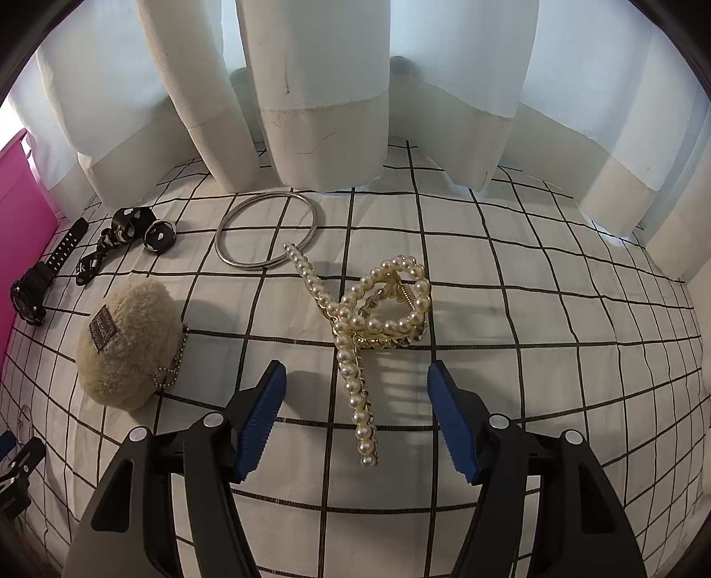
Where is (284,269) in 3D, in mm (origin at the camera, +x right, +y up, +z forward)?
(-42, 19, 154)

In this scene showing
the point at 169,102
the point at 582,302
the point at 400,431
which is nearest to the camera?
the point at 400,431

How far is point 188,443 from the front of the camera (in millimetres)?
61

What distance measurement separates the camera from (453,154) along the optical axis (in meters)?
0.18

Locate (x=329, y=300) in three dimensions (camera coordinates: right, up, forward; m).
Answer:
(-0.012, 0.001, 0.123)

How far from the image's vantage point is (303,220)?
17.4 cm

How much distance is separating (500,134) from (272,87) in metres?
0.15

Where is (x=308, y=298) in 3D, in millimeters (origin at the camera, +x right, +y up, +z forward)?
(-26, 2, 144)

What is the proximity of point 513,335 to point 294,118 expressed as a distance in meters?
0.17

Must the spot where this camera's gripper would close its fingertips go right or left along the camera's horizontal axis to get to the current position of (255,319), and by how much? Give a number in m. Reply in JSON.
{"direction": "left", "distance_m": 0.055}

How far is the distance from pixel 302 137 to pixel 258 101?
0.132 ft

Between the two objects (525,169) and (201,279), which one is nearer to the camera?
(201,279)

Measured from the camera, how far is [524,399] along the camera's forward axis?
11.3cm

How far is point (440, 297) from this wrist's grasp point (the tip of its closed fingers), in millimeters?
61

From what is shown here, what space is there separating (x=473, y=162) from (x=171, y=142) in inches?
11.91

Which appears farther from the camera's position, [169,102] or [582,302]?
[169,102]

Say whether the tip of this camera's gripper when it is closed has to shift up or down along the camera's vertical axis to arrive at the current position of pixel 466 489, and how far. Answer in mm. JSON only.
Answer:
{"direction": "down", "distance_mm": 46}

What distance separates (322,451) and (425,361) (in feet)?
0.21

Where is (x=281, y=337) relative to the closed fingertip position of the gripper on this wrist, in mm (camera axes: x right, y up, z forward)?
(-39, 19, 3)

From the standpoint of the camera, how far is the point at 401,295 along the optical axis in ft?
0.42

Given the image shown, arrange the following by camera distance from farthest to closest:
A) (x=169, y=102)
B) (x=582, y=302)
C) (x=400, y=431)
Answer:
(x=169, y=102) > (x=582, y=302) > (x=400, y=431)

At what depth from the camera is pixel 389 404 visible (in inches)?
4.55

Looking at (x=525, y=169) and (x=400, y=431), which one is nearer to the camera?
(x=400, y=431)

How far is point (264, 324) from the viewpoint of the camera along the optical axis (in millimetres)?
136

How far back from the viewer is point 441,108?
0.16 m

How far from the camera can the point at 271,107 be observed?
129 mm

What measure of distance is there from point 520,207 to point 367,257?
0.464ft
